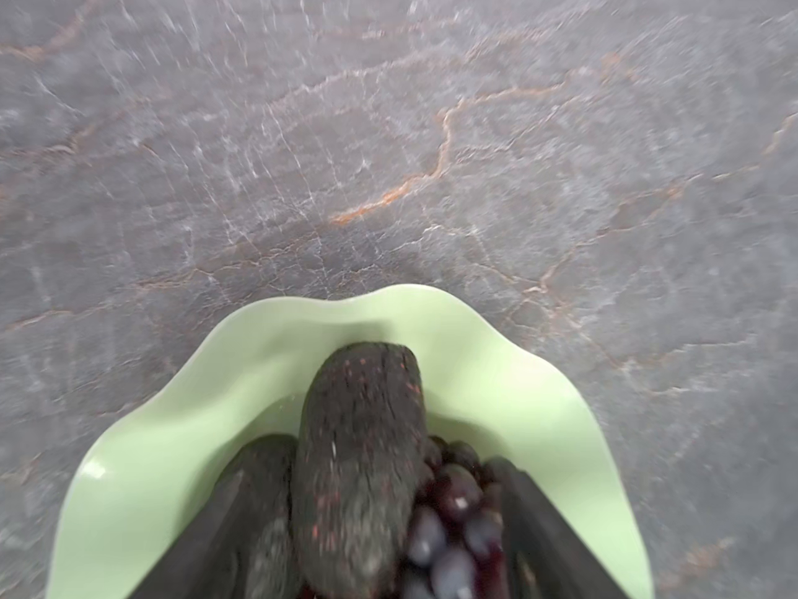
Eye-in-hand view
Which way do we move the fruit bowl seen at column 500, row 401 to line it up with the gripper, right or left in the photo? Left.
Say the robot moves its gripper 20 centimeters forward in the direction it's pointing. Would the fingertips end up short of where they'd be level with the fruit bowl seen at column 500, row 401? No.
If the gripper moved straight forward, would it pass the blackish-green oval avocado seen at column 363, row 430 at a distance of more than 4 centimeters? No.
